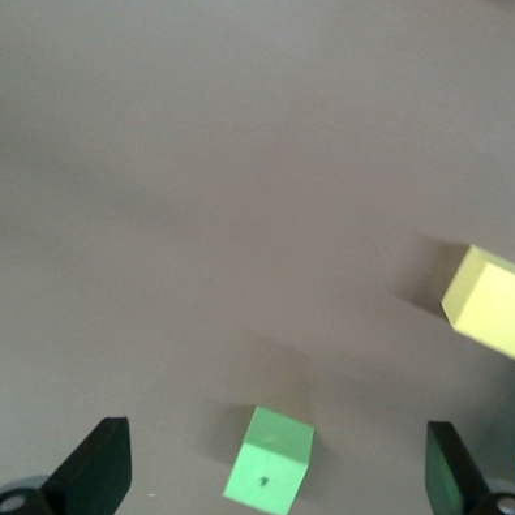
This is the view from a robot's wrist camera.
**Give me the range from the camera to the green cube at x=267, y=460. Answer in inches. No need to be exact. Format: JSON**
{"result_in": 17}

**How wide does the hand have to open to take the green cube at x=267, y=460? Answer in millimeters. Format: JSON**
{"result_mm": 61}

